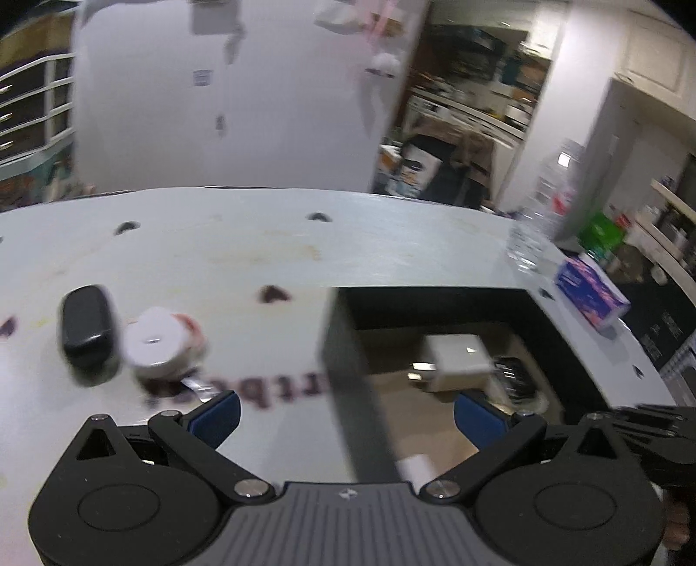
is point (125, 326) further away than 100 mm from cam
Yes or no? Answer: Yes.
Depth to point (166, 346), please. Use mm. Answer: From the lens, point (166, 346) is about 200 mm away.
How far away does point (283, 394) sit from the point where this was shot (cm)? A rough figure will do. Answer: From the lens, point (283, 394) is about 23 cm away.
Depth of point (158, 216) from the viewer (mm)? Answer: The distance between the lens and point (158, 216) is 351 mm.
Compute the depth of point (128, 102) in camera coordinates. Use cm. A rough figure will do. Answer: The range from the camera to point (128, 102) is 68 cm.
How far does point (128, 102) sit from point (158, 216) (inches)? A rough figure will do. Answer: The distance of point (158, 216) from point (128, 102) is about 31 in.
